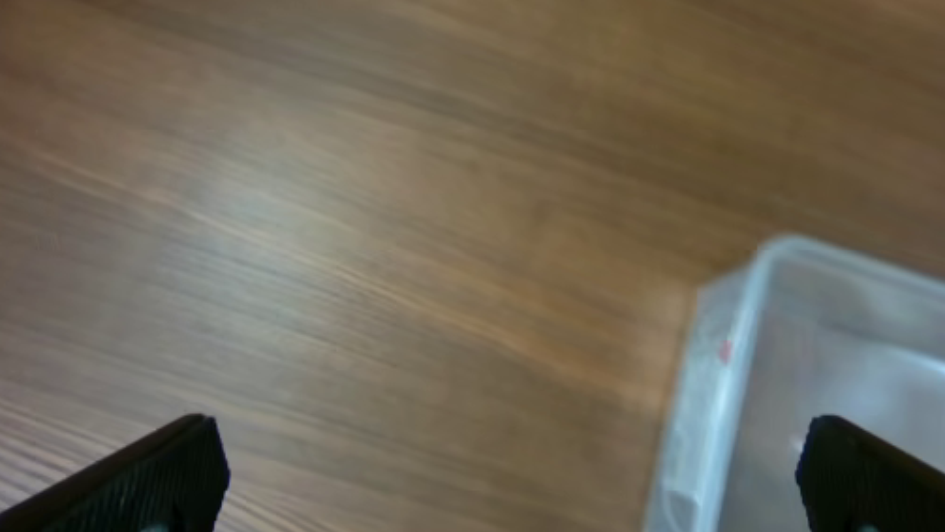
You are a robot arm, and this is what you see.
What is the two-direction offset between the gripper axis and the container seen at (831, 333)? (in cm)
20.3 cm right and 16.2 cm down

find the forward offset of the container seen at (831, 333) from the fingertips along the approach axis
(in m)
0.254 m

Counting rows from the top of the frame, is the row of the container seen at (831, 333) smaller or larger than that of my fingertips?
smaller

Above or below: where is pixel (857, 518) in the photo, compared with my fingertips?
below

